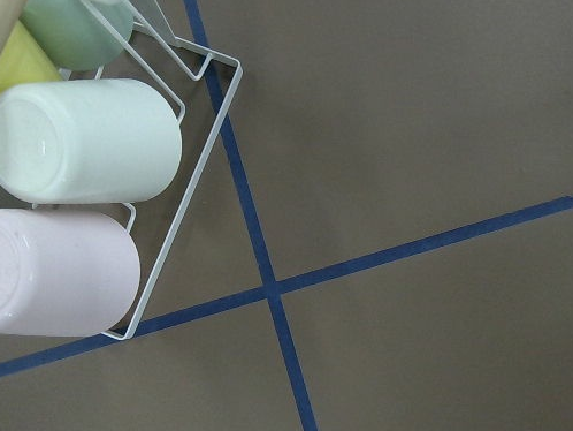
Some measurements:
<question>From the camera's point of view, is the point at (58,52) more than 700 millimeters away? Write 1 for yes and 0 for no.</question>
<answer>0</answer>
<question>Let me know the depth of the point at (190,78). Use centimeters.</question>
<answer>about 43.3 centimeters</answer>
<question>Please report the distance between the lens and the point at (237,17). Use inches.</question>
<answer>about 17.2 inches</answer>
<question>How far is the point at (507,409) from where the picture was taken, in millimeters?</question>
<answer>about 373 millimeters</answer>
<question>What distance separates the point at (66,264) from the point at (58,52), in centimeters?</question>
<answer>about 13.8 centimeters</answer>
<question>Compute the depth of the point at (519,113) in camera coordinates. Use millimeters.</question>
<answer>about 408 millimeters</answer>
